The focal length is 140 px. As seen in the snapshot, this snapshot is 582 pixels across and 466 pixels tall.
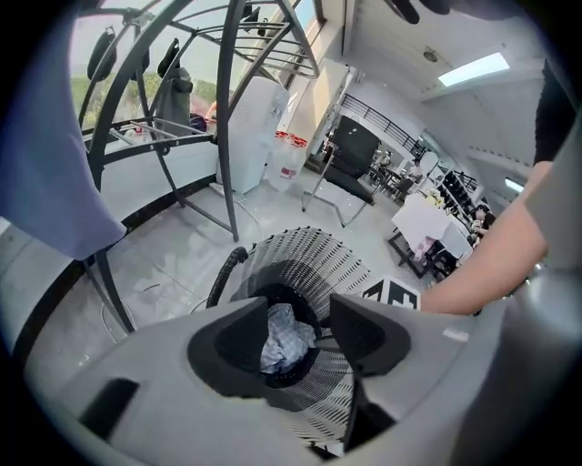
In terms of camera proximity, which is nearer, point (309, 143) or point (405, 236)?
point (405, 236)

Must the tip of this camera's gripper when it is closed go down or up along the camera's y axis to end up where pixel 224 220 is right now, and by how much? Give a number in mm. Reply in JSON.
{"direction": "up", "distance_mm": 116}

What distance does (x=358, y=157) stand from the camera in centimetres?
124.7

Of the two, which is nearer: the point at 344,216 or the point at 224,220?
the point at 224,220

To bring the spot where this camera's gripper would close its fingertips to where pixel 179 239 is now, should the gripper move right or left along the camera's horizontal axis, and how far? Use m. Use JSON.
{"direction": "left", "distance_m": 0.627}

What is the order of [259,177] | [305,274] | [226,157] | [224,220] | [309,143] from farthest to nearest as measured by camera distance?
1. [309,143]
2. [259,177]
3. [224,220]
4. [305,274]
5. [226,157]

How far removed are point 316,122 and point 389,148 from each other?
654.1 cm

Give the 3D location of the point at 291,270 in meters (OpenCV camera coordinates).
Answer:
(-0.027, 0.147, 0.491)

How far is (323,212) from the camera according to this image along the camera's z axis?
1496 millimetres

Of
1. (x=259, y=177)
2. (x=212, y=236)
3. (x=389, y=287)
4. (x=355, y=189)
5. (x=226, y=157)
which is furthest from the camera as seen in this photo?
(x=259, y=177)

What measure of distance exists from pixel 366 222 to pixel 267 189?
4.770 feet

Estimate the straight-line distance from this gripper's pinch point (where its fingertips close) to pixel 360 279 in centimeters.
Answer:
31.9

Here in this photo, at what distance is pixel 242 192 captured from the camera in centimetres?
104.9

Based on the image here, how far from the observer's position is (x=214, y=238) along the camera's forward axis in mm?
696

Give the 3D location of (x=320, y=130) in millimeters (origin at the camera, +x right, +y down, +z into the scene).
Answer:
(378, -1741, 2077)

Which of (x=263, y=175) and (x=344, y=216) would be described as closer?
(x=263, y=175)

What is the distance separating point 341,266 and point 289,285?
9.33 inches

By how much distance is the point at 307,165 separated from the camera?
2.708m

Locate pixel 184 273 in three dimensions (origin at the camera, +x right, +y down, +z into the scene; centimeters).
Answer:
(-50.9, 19.1, 49.4)

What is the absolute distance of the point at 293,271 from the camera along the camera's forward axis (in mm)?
493

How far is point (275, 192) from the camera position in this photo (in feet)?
4.422

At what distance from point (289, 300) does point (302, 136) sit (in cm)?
223.0

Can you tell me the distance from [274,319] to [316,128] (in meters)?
2.339

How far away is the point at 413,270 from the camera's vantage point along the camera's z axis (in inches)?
60.86

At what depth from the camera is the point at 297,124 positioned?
1.813 m

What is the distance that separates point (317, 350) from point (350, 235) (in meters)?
1.197

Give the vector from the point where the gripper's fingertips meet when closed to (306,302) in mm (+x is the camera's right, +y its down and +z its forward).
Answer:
(22, 242, 414)
